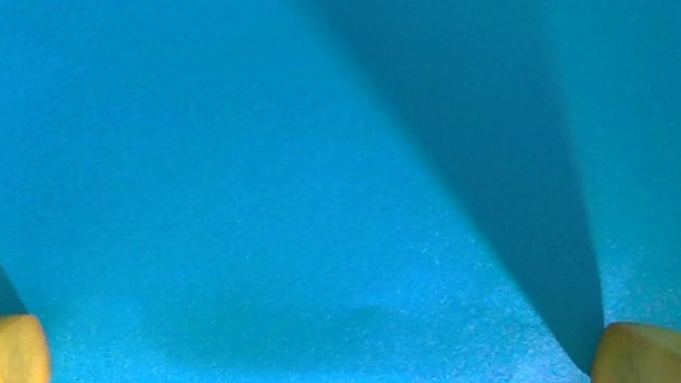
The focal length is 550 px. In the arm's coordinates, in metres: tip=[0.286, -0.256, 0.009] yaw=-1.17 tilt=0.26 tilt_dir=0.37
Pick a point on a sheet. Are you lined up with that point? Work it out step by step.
Sheet: at (284, 91)
Where the gripper would land: (319, 349)
Gap right in the picture: about -0.005 m
Gap up in the picture: about 0.044 m
Picture right, in the arm's axes = (cos(yaw), sin(yaw)) = (cos(-1.17), sin(-1.17)) = (0.390, -0.921)
Picture up, in the arm's axes = (-sin(yaw), cos(yaw)) = (0.921, 0.390)
Move = gap right * picture right + gap up * picture up = -0.005 * (0.390, -0.921) + 0.044 * (0.921, 0.390) = (0.039, 0.022) m
New position = tip + move = (0.286, -0.256) + (0.039, 0.022) = (0.325, -0.234) m
Length of the move = sqrt(0.039^2 + 0.022^2) = 0.045 m
Lined up (within 0.02 m)? 0.045 >= 0.02, so no
